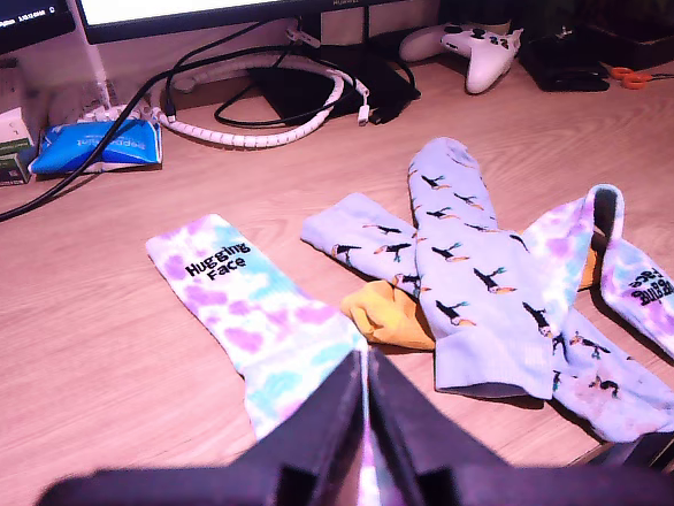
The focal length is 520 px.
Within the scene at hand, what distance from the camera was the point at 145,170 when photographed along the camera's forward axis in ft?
1.733

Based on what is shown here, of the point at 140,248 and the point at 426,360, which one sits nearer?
the point at 426,360

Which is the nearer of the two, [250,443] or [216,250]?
[250,443]

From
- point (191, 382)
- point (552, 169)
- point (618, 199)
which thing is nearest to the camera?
point (191, 382)

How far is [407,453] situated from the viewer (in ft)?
0.268

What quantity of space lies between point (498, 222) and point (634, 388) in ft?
0.603

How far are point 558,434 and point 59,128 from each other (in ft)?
1.724

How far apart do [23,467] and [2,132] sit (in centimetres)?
31.5

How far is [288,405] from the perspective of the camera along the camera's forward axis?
31.7 cm

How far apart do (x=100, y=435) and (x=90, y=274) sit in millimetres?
148

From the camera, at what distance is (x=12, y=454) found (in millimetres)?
307

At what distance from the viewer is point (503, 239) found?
1.235 ft

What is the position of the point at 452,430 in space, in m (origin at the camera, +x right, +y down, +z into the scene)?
(0.020, 0.030, 0.089)

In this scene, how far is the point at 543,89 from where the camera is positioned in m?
0.673

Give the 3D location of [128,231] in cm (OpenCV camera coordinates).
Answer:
(-18.1, -1.9, 45.8)

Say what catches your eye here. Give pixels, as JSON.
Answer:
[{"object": "flat tie-dye sock", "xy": [258, 316]}]

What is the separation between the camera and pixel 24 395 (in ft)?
1.104

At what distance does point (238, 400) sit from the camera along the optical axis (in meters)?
0.333
